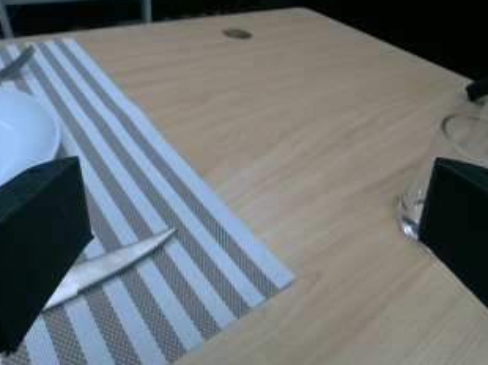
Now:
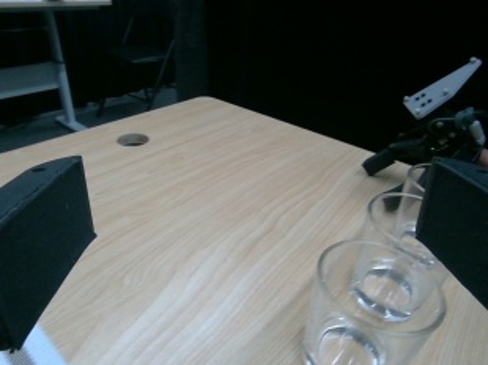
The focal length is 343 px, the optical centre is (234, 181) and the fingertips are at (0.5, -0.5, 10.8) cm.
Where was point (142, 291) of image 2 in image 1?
[256, 145]
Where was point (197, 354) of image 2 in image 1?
[305, 194]
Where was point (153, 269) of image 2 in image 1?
[264, 132]
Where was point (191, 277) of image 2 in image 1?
[298, 143]
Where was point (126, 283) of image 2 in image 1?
[242, 137]
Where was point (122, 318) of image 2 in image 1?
[241, 159]
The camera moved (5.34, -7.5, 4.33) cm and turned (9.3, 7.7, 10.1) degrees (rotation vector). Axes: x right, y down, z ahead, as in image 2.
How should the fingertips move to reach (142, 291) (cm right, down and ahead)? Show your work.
Match in image 1: (256, 145)
Lens distortion: small
With the camera's turn undone = (256, 145) rotated by (-9.3, -7.7, -10.1) degrees = (208, 201)
Shift in y = 201 - 291 = -90 px
Pixels from centre = 201 - 181 = 20 px
Depth = (focal length * move down - pixels from centre * move ahead) / shift = (343 * (-7.5) - 20 * 4.33) / (-90) = (-2572.5 - 86.6) / (-90) = -2659.1 / (-90) = 29.5 cm
Right of the camera = (x - centre x) * depth / focal length = (142 - 234) * 29.5 / 343 = -7.9 cm
Down from the camera = (y - centre y) * depth / focal length = (291 - 181) * 29.5 / 343 = 9.5 cm
Offset = (right, down, depth) - fingertips = (-7.9, 9.5, 29.5) - (0.5, -0.5, 10.8) = (-8.4, 10.0, 18.7) cm
Is that point where the fingertips would close? no
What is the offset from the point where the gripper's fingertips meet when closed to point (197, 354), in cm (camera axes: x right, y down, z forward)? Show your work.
Match in image 1: (305, 194)
Lens distortion: small
With the camera's turn undone = (305, 194) rotated by (-9.3, -7.7, -10.1) degrees = (265, 241)
Shift in y = 241 - 354 = -113 px
Pixels from centre = 241 - 181 = 60 px
Depth = (focal length * move down - pixels from centre * move ahead) / shift = (343 * (-7.5) - 60 * 4.33) / (-113) = (-2572.5 - 259.8) / (-113) = -2832.3 / (-113) = 25.1 cm
Right of the camera: about -2.7 cm
Down from the camera: about 12.9 cm
Offset = (right, down, depth) - fingertips = (-2.7, 12.9, 25.1) - (0.5, -0.5, 10.8) = (-3.2, 13.4, 14.3) cm
Is that point where the fingertips would close? no
